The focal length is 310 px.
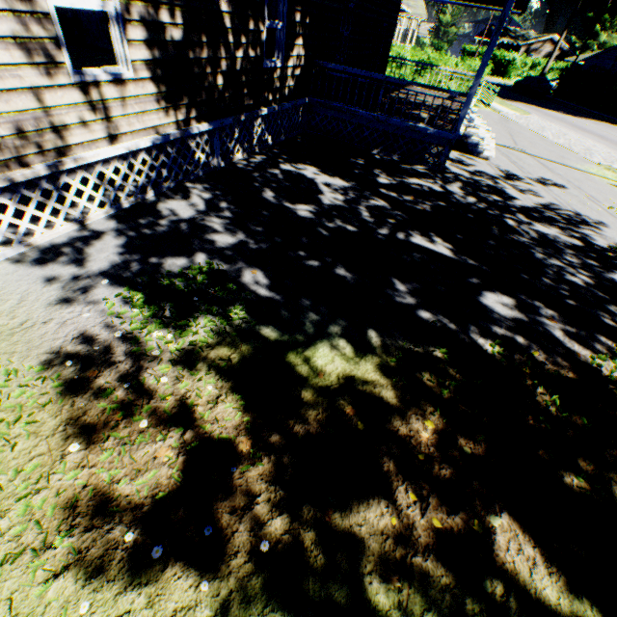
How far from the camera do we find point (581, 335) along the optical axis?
4.91 metres

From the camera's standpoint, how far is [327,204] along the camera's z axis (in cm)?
706

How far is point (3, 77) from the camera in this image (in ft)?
11.8

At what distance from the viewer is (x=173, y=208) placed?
600cm

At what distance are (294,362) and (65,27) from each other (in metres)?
16.6

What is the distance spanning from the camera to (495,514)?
112 inches

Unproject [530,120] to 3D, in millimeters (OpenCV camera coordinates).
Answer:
(14564, -12289, 20219)

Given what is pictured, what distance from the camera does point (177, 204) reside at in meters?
6.13

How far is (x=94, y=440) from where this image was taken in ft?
9.27

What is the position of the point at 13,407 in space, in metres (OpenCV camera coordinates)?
(-2.80, 0.94, 2.93)

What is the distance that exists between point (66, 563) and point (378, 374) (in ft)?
10.5

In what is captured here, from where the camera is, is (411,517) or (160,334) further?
(160,334)

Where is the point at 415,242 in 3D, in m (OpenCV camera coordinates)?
(2.21, -1.36, 6.36)

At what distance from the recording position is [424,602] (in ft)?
7.64

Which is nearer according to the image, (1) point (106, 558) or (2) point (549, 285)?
(1) point (106, 558)

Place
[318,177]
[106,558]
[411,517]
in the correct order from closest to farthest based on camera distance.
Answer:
[106,558] < [411,517] < [318,177]

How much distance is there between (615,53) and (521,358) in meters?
60.6

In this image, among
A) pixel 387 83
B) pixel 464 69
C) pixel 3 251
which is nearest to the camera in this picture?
pixel 3 251

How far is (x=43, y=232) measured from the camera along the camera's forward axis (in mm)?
4906

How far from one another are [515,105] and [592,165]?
1682 cm

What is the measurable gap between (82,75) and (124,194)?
71.1 inches

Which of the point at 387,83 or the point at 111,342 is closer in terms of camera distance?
the point at 111,342

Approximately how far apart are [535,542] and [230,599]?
8.54 feet
